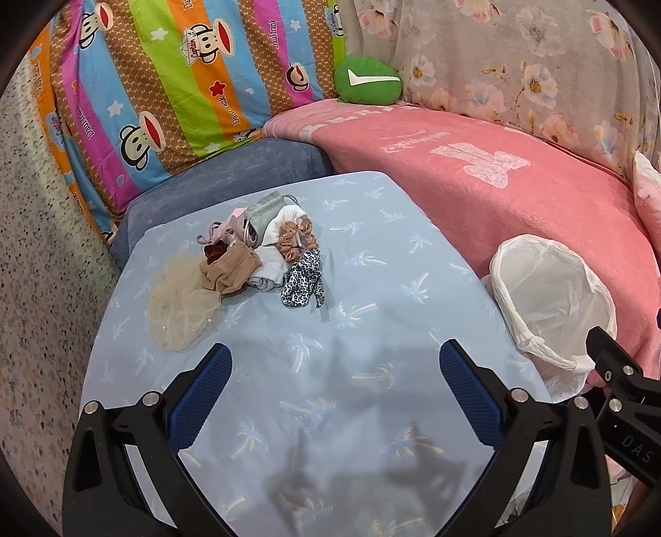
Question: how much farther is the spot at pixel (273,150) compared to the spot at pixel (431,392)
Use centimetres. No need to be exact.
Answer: 60

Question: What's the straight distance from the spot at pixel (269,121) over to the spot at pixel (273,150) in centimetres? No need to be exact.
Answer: 30

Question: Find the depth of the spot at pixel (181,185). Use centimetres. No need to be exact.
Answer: 75

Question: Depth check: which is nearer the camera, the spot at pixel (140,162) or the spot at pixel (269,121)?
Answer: spot at pixel (140,162)

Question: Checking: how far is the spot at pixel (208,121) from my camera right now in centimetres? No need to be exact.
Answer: 78

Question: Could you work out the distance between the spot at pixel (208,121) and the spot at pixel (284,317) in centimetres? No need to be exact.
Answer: 91

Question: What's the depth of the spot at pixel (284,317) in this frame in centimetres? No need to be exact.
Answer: 31

